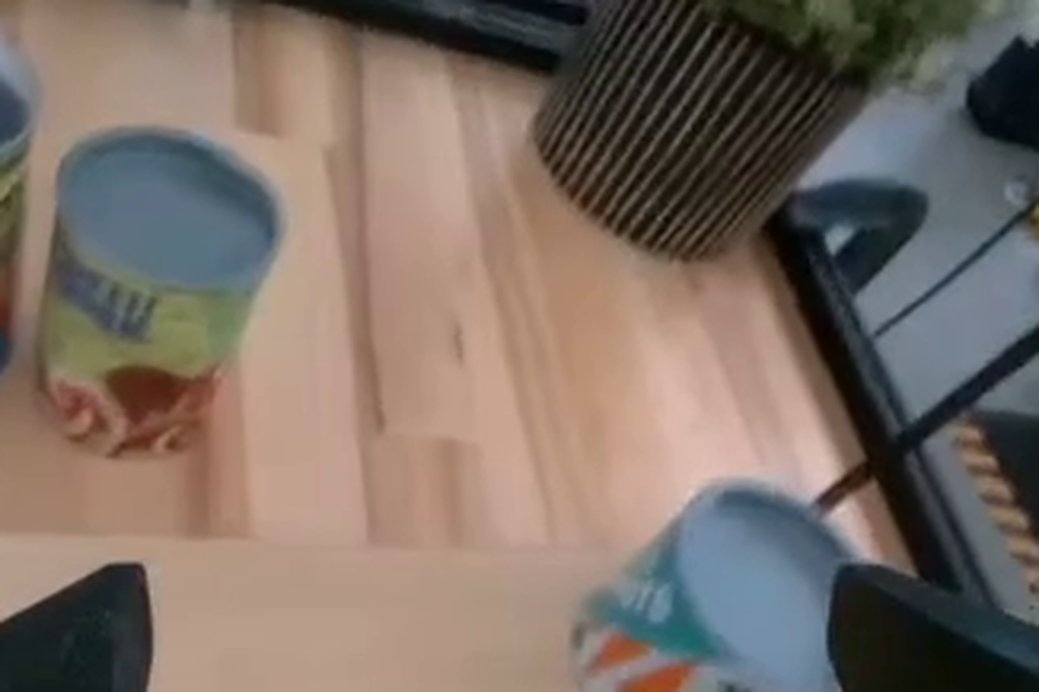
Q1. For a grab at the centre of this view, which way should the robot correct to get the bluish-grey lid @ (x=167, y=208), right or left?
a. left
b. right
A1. a

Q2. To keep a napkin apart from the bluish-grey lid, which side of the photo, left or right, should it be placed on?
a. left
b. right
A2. b

